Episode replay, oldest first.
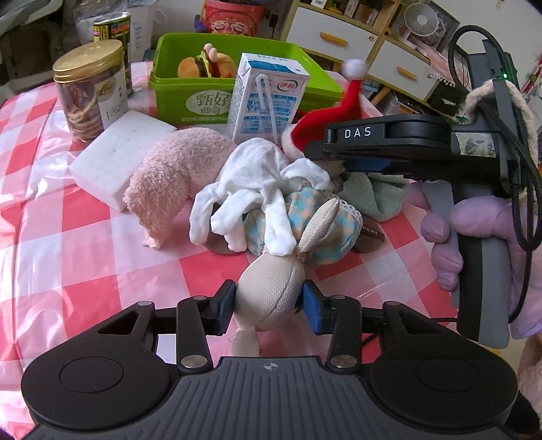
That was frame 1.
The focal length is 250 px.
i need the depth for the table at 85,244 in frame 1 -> around 17.8 cm
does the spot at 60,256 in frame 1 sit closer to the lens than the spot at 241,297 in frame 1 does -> no
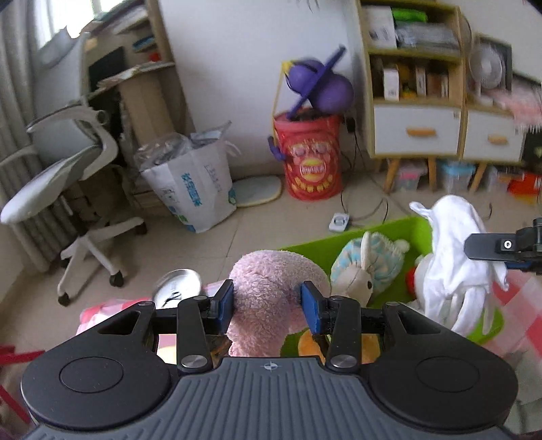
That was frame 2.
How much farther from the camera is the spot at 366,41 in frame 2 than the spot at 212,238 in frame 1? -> 39.9 cm
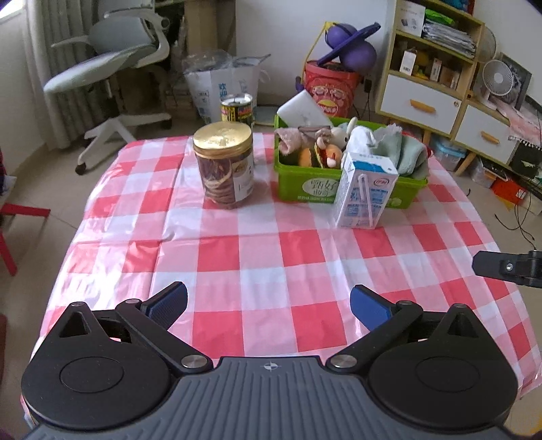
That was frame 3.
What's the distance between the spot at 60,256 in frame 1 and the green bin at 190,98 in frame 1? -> around 21.2 cm
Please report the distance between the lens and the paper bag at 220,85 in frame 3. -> around 98.6 cm
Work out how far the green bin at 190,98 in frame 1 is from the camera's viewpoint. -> around 24.7 cm
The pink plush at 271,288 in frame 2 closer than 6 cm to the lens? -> no
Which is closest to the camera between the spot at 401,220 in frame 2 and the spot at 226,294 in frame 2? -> the spot at 226,294 in frame 2
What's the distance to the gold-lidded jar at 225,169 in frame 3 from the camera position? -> around 32.6 cm
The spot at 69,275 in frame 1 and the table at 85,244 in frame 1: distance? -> around 3.2 cm
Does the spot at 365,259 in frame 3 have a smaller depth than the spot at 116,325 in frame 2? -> no
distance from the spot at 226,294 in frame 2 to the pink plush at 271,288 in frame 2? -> around 2.6 cm
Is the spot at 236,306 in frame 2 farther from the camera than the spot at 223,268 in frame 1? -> no
